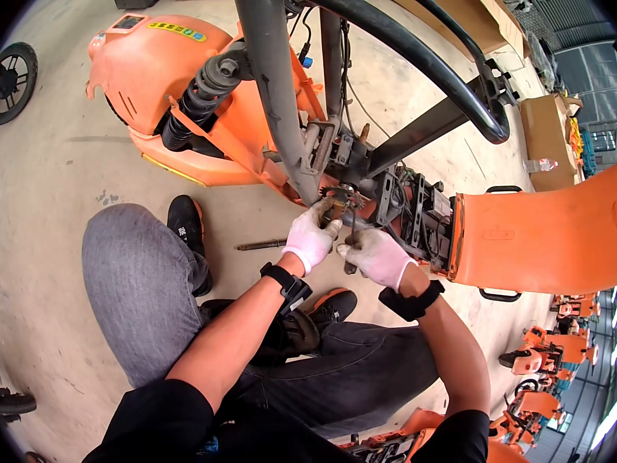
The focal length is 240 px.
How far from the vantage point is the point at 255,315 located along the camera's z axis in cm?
29.5

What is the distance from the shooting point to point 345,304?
0.66 m

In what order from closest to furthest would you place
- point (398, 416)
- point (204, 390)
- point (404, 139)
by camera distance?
point (204, 390) < point (404, 139) < point (398, 416)

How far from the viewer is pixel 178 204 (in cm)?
51.1

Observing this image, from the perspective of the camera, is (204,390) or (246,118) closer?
(204,390)

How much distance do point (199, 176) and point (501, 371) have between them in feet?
7.75

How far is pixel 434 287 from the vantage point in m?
0.28

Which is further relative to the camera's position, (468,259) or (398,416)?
(398,416)

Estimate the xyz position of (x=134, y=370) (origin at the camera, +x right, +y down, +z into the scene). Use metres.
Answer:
(-0.200, 0.157, 0.182)

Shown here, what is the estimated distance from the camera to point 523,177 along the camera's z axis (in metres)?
1.12

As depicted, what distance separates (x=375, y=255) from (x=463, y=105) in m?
0.22

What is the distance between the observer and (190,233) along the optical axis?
50.6 cm

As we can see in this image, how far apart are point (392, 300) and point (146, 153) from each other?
1.560 ft

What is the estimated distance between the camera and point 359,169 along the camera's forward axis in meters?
0.43

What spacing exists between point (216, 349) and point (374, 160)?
388mm

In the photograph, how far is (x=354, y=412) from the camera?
293 millimetres

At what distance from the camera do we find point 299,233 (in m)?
0.36

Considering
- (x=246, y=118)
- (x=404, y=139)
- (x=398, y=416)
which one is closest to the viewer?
(x=246, y=118)

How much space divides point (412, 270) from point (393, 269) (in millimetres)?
28

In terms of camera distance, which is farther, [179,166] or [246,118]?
[179,166]

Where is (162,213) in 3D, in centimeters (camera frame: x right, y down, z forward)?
(-37.6, -4.8, 52.9)

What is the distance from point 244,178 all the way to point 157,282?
0.768 ft

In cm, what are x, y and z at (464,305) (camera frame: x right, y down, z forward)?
(73.9, 35.0, 91.6)
